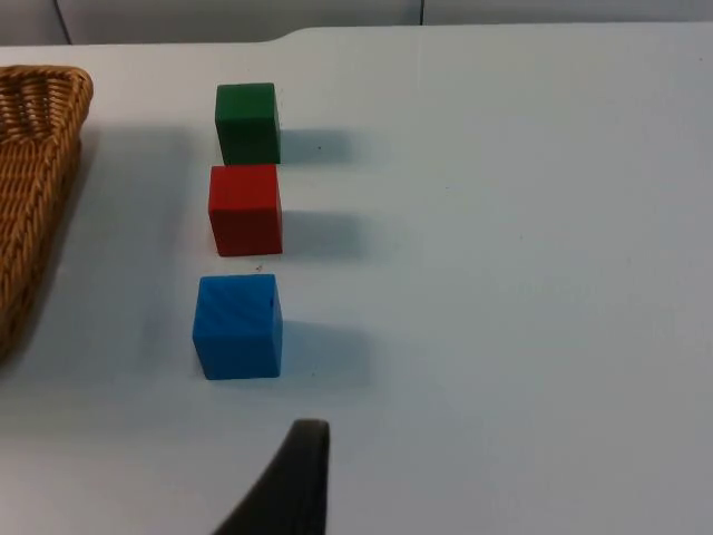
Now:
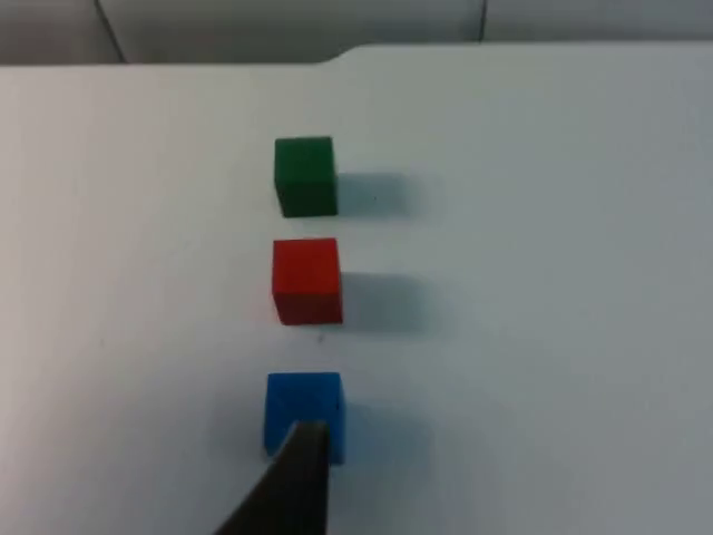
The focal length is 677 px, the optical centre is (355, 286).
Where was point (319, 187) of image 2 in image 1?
[260, 127]
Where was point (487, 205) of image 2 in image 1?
[428, 154]
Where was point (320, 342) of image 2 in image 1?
[258, 270]
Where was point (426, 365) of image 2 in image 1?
[366, 287]
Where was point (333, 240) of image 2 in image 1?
[273, 166]
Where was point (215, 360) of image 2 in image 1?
[148, 286]
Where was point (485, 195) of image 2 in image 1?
[425, 146]
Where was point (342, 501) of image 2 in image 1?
[277, 408]
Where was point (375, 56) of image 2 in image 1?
[320, 37]
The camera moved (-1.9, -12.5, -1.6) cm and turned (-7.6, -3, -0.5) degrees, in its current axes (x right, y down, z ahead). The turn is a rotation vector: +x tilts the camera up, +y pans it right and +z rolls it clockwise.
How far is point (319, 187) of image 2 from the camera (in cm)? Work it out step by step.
In image 1: (260, 127)
Lens distortion: small
Without the rotation = (260, 127) rotated by (7.6, 3, 0.5) degrees = (295, 29)
Parallax in y = 29 - 187 = -158 px
Pixels from centre = 29 - 286 = -257 px
Depth = (focal length * move down - pixels from centre * move ahead) / parallax = (677 * (-12.5) - (-257) * (-1.6)) / (-158) = (-8462.5 - 411.2) / (-158) = -8873.7 / (-158) = 56.2 cm
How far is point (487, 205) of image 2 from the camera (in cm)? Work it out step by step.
In image 1: (428, 154)
Lens distortion: small
Without the rotation = (428, 154) rotated by (7.6, 3, 0.5) degrees = (469, 57)
Parallax in y = 57 - 205 = -148 px
Pixels from centre = 57 - 286 = -229 px
Depth = (focal length * move down - pixels from centre * move ahead) / parallax = (677 * (-12.5) - (-229) * (-1.6)) / (-148) = (-8462.5 - 366.4) / (-148) = -8828.9 / (-148) = 59.7 cm
